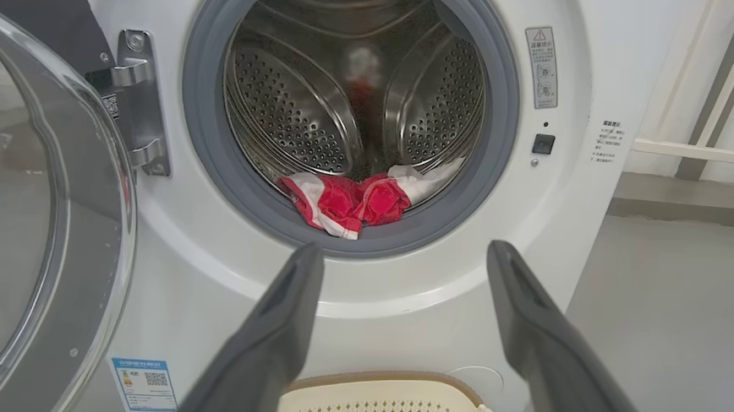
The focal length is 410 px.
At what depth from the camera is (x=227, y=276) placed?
500mm

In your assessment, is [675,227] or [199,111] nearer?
[199,111]

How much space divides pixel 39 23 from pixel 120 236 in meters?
0.148

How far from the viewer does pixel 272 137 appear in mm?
813

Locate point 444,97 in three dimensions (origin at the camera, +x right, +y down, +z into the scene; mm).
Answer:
(146, -204, 771)

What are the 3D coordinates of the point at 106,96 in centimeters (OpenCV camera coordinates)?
(-20.8, -8.8, 35.5)

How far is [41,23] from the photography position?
287 mm

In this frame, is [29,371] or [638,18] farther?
[638,18]

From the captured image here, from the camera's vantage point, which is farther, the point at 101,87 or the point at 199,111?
the point at 199,111

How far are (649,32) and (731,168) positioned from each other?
5.493ft

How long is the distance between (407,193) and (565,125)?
206 mm

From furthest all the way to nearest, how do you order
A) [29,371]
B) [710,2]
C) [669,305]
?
1. [710,2]
2. [669,305]
3. [29,371]

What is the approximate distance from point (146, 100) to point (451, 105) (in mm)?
529

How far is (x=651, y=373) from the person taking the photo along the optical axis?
2.420 ft

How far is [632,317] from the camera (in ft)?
2.894

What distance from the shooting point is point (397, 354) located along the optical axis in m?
0.549

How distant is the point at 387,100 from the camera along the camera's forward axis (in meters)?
0.758

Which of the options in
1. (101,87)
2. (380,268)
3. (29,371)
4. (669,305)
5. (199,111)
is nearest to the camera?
(29,371)

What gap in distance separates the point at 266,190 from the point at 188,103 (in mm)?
134

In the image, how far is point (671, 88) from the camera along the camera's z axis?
4.241 ft

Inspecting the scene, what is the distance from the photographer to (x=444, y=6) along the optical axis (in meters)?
0.398

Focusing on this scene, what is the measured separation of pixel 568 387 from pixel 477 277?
455 mm

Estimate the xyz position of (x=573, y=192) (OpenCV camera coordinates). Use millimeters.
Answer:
(231, -14, 439)
